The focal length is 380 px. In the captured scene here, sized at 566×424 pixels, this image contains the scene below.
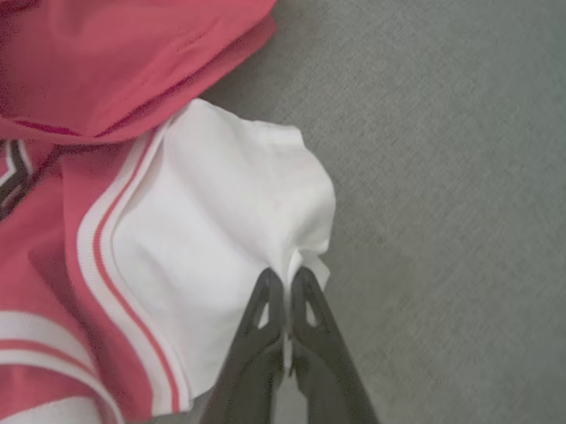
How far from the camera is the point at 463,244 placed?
0.202 meters

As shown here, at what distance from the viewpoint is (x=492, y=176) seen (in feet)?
0.713

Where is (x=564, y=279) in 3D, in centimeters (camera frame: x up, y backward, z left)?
(-3.9, -21.0, -16.2)

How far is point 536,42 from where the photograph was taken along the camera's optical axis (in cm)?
25.6

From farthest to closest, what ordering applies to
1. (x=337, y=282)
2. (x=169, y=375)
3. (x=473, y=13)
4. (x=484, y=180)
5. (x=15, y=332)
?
(x=473, y=13)
(x=484, y=180)
(x=337, y=282)
(x=169, y=375)
(x=15, y=332)

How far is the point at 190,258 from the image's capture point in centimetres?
13.4

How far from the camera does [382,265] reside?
192mm

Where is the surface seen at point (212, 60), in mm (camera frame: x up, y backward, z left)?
(68, -176, 32)

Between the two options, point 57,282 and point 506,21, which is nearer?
point 57,282

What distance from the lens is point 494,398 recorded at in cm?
18.5

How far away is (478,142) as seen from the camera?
22.3 cm

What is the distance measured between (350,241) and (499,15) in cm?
19.5

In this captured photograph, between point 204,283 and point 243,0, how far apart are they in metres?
0.151

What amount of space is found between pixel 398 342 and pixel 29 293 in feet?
0.524

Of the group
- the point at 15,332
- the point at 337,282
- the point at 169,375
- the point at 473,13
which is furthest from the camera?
the point at 473,13

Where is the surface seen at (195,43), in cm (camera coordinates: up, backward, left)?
(7.3, -17.0, 3.8)

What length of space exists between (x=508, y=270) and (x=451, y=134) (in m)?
0.083

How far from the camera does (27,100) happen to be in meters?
0.154

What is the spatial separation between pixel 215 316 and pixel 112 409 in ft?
0.181

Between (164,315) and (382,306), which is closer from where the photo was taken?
(164,315)

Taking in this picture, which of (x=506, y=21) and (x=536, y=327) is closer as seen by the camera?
(x=536, y=327)

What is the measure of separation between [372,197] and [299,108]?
2.49 inches

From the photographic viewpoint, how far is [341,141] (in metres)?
0.209
